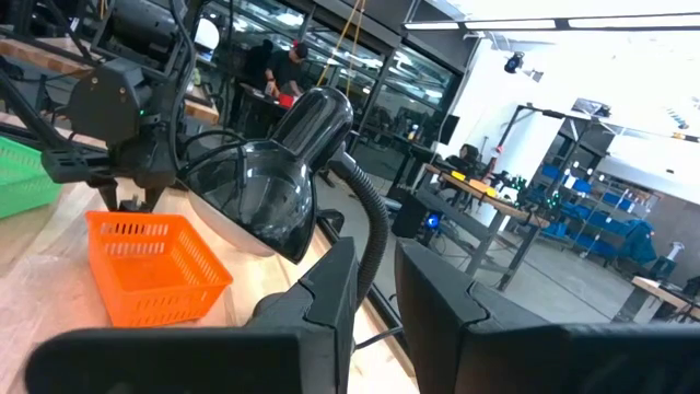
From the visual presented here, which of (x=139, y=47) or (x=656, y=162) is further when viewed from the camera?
(x=656, y=162)

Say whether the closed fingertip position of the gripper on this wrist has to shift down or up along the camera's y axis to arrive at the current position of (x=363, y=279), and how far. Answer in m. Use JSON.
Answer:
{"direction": "down", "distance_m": 0.070}

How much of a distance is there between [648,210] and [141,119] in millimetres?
5230

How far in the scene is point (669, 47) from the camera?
3.158m

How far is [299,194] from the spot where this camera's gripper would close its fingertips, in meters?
0.199

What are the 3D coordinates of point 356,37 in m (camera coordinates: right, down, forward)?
(0.092, -1.831, 4.104)

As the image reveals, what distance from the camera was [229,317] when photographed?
0.407 meters

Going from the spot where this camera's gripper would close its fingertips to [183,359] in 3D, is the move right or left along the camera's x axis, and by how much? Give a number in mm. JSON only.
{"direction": "left", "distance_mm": 27}

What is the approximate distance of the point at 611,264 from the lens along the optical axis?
4253 millimetres

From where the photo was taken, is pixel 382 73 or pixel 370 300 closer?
pixel 370 300

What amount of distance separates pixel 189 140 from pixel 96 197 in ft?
0.689

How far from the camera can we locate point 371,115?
443.3 cm

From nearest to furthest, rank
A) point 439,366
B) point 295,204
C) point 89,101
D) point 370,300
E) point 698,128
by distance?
point 439,366 < point 295,204 < point 89,101 < point 370,300 < point 698,128

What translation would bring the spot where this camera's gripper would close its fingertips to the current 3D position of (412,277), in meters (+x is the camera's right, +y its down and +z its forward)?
(0.005, 0.001, -0.025)

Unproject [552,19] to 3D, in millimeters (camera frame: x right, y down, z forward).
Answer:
(1753, -1514, 3014)

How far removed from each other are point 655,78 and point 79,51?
463.6 centimetres

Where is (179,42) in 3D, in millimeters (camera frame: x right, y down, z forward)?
(-185, -169, 388)

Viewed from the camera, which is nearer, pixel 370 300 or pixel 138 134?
pixel 138 134

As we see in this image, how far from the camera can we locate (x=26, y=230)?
15.85 inches

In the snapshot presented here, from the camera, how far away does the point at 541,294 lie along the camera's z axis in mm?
3260

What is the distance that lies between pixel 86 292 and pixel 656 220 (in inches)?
206.87

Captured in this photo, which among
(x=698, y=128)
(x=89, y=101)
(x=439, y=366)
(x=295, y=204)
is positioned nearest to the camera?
(x=439, y=366)

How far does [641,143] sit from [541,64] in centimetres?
147.9

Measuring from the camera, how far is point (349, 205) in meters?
3.619

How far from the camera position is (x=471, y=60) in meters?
4.566

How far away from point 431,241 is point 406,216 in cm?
35.8

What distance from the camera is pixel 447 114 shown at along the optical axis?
4.530 metres
